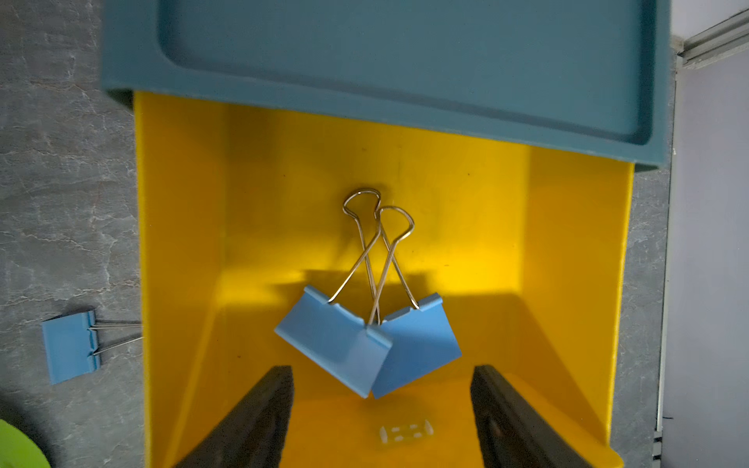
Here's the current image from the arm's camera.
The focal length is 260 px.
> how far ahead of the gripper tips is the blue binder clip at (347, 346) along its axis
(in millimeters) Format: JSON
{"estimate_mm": 28}
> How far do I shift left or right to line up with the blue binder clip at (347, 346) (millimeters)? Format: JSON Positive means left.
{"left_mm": 15}
